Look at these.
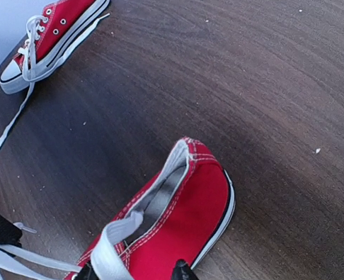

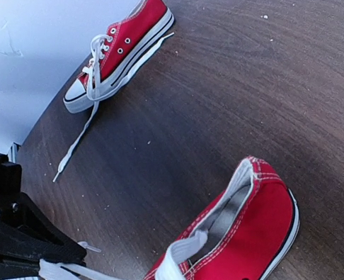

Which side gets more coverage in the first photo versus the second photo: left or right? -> Right.
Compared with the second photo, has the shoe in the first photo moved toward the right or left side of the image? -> Left.
